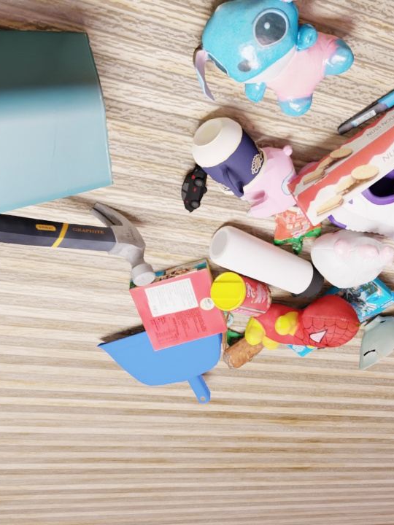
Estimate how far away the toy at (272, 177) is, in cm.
103.5
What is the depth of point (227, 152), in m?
0.907
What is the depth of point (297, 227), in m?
1.127
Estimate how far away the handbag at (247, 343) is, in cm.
132.7
